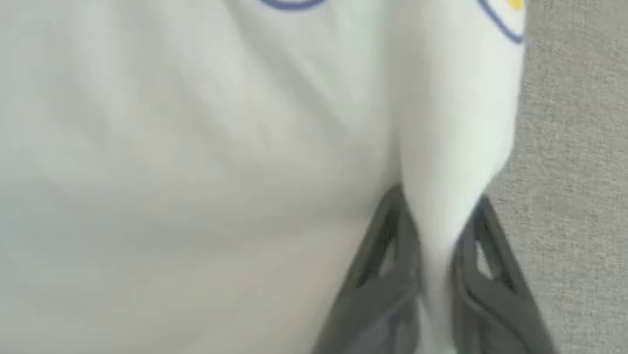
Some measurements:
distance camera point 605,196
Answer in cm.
22.2 centimetres.
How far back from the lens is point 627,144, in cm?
It's roughly 23.1 centimetres from the lens.
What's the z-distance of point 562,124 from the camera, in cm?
Roughly 21.9 centimetres from the viewpoint.
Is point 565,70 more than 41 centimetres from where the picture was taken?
Nope.
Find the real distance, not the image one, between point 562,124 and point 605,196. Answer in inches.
Looks like 1.4 inches.
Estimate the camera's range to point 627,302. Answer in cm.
21.9 centimetres or so.
